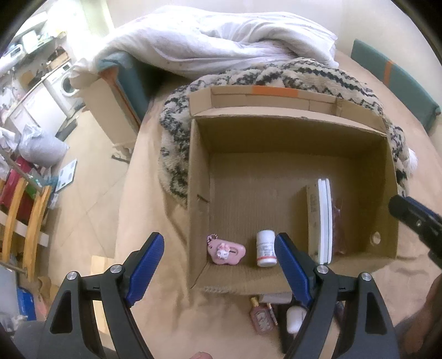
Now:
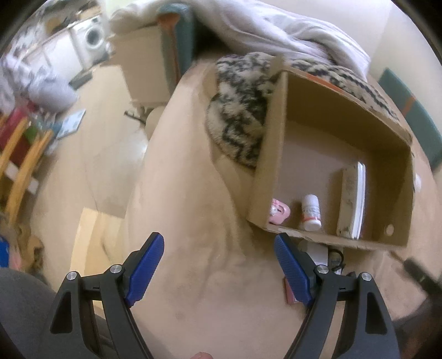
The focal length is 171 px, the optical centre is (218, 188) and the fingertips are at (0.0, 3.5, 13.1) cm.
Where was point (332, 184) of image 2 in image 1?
[294, 208]
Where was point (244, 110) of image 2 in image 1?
[180, 162]
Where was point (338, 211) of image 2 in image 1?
[307, 234]
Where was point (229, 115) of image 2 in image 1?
[169, 169]
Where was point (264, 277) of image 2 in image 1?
[229, 313]
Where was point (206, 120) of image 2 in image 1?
[158, 173]
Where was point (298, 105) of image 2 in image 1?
[231, 140]
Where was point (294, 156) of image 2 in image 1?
[245, 191]
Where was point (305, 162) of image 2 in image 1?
[257, 194]
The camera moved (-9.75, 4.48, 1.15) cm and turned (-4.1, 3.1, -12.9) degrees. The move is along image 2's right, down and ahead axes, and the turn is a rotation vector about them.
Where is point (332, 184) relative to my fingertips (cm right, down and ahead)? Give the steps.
In image 1: (294, 208)
Lens distortion: too large to triangulate
Depth ≈ 24.6 cm
Right of the camera ≈ 19.5 cm
Down from the camera ≈ -0.6 cm
From the fingertips = (right, down, depth) - fingertips = (19.5, -0.6, 24.6) - (0.0, 3.5, 13.1) = (19.5, -4.1, 11.5) cm
Between the fingers? no
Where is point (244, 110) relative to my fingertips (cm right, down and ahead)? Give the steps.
In image 1: (180, 162)
Lens distortion: small
Without the rotation = (180, 162) rotated by (4.1, -3.1, 12.9) degrees = (178, 140)
Parallax in x = 178 - 244 = -66 px
Pixels from centre = 178 - 218 = -40 px
Depth = (focal length * move right - pixels from centre * move ahead) / parallax = (171 * (-9.75) - (-40) * 1.15) / (-66) = (-1667.25 - (-46)) / (-66) = -1621.25 / (-66) = 24.6 cm
Right of the camera ≈ 3.9 cm
Down from the camera ≈ -12.0 cm
From the fingertips = (right, down, depth) - fingertips = (3.9, -12.0, 24.6) - (0.0, 3.5, 13.1) = (3.9, -15.5, 11.5) cm
Between the fingers? no
